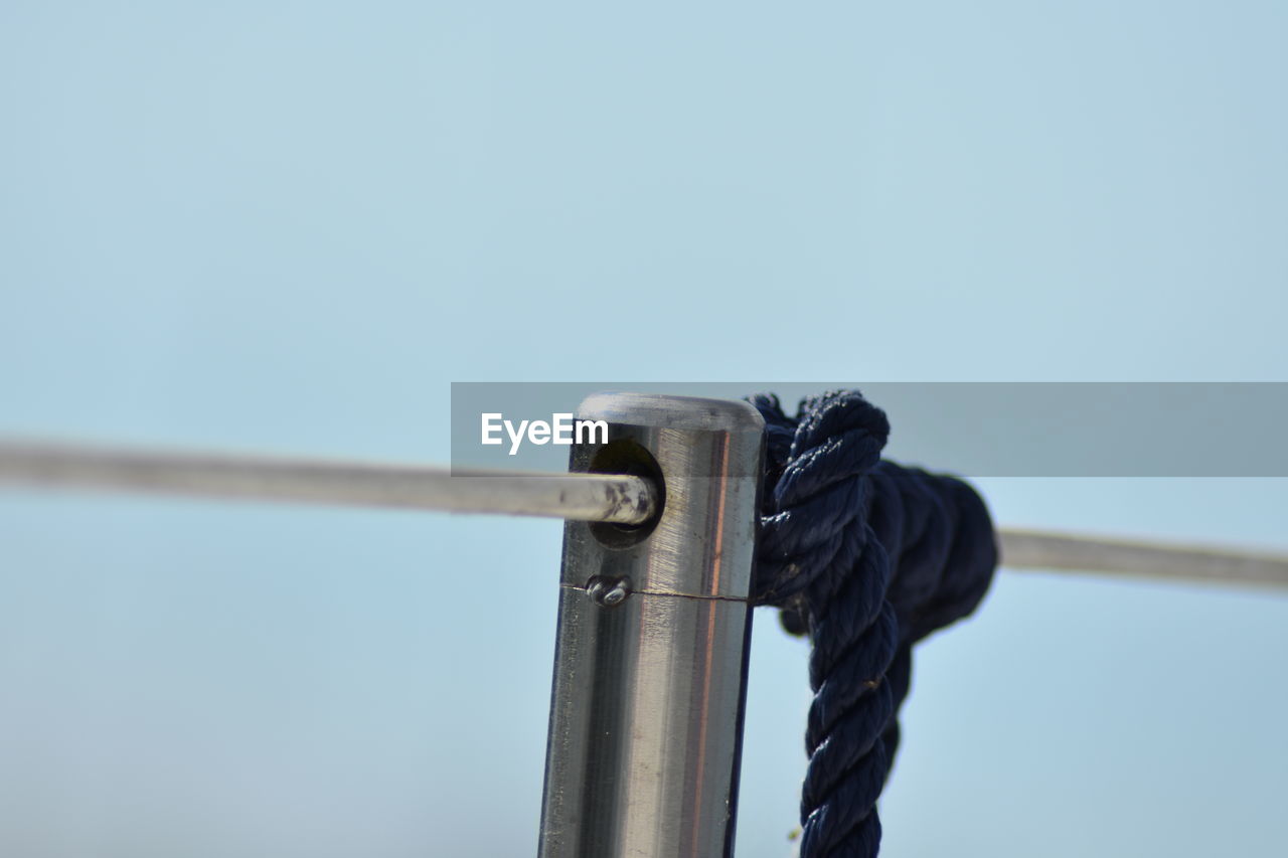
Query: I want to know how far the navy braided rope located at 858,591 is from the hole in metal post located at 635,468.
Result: Around 1.6 inches
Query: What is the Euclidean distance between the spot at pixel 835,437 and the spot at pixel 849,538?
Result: Around 0.6 inches
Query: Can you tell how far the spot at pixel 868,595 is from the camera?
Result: Around 12.7 inches
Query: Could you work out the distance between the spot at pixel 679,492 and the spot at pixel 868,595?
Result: Around 1.6 inches
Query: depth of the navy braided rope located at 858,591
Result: Around 12.7 inches
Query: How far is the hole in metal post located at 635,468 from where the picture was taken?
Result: Around 12.0 inches
